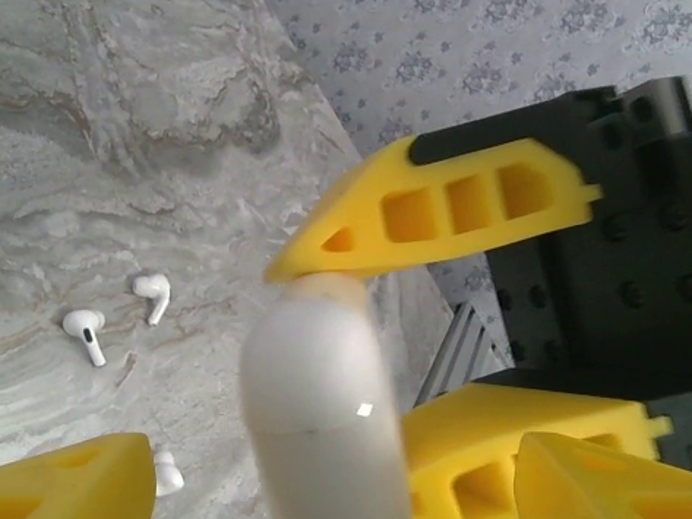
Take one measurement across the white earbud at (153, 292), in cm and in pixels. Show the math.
Physical size ≈ 2.4 cm
Edges: (146, 276), (163, 312)
Apparent size = sqrt((163 - 146)^2 + (312 - 276)^2) = 40 px
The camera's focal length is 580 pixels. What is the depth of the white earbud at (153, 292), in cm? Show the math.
Depth = focal length * physical size / apparent size = 580 * 2.4 / 40 = 34.8 cm
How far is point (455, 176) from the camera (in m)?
0.115
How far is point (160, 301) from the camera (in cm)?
35.2
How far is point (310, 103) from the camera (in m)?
0.676
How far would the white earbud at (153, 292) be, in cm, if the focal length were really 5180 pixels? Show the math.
Depth = focal length * physical size / apparent size = 5180 * 2.4 / 40 = 310.8 cm
